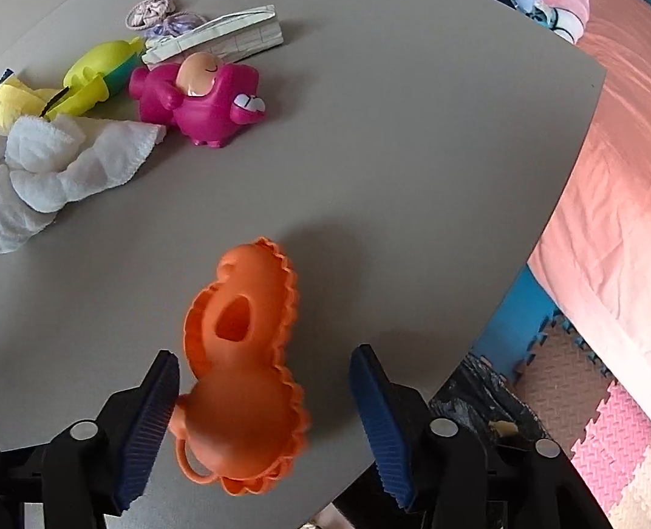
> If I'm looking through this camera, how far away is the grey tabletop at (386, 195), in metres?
0.150
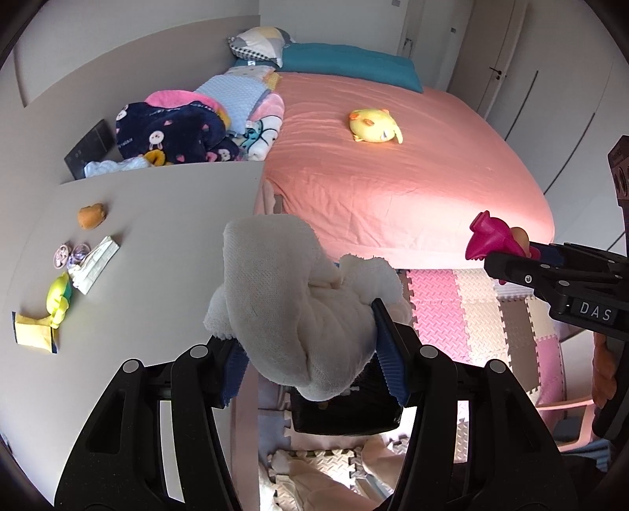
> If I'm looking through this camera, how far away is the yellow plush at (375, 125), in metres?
0.819
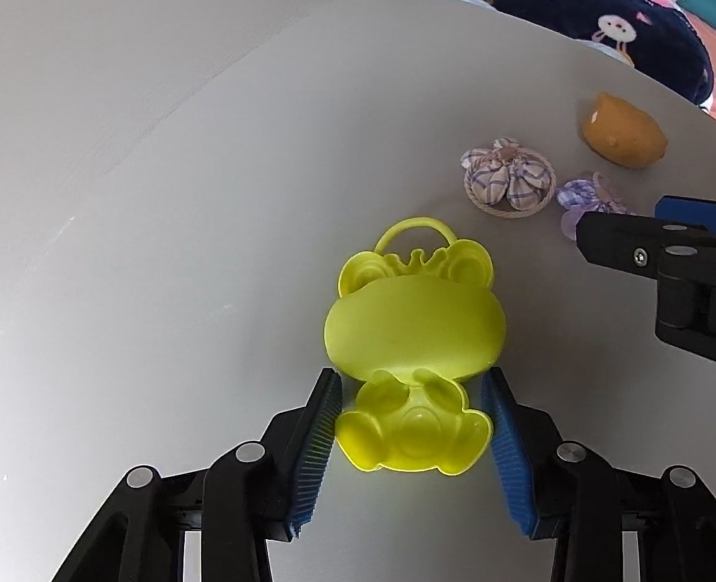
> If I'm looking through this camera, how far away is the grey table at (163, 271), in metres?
0.158
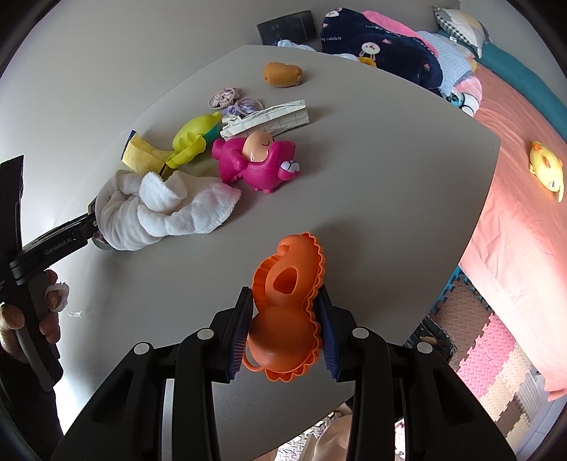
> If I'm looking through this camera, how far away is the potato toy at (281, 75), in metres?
0.193
